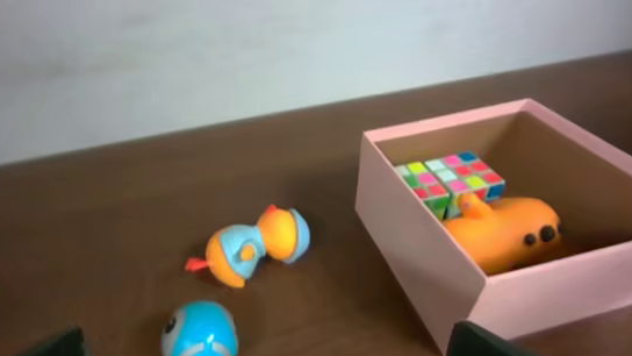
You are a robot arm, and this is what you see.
### Reading the photo row by row from the top, which of the colour-tiled puzzle cube at 458,172 or the yellow toy at 241,243 would you reach first?
the colour-tiled puzzle cube

### From the camera's view, is it untrue that the colour-tiled puzzle cube at 458,172 is not to the left of the blue ball toy at 199,333?
no

### Which sits closer to the frame's right border: the colour-tiled puzzle cube at 458,172 or the blue ball toy at 199,333?
the colour-tiled puzzle cube

